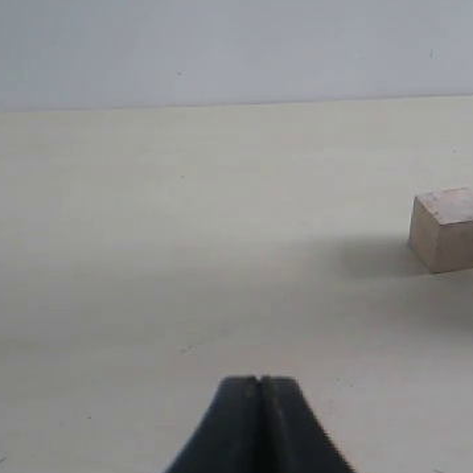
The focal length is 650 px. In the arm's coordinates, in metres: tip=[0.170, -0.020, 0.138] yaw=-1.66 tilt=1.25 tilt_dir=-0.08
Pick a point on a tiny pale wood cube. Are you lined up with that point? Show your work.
Tiny pale wood cube: pixel (452, 225)
Going straight down, the gripper lands: below the picture
Error right in the picture: about 0.119 m
Error up in the picture: about 0.261 m
Picture right, in the arm's axes = (cos(yaw), sin(yaw)) = (cos(-1.66), sin(-1.66)) = (-0.089, -0.996)
Picture up, in the arm's axes = (-sin(yaw), cos(yaw)) = (0.996, -0.089)
Move = error right * picture right + error up * picture up = 0.119 * (-0.089, -0.996) + 0.261 * (0.996, -0.089) = (0.249, -0.142) m
New position = tip + move = (0.170, -0.020) + (0.249, -0.142) = (0.419, -0.162) m
Distance to move = sqrt(0.249^2 + (-0.142)^2) = 0.287 m
Lined up (within 0.02 m)? 0.287 >= 0.02, so no
